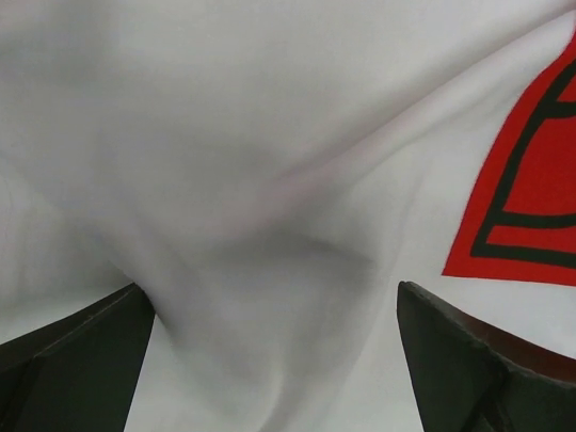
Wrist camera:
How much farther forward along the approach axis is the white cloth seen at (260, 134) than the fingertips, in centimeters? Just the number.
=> 4.1
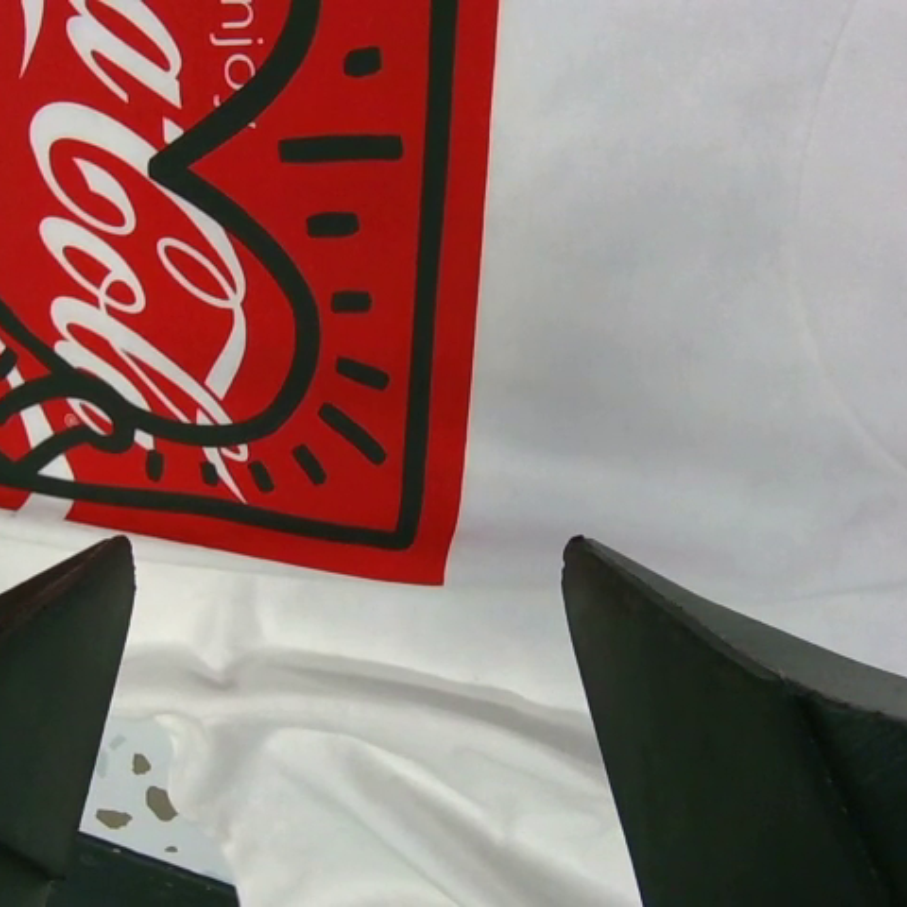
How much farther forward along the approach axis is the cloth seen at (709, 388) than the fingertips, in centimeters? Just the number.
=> 5.8
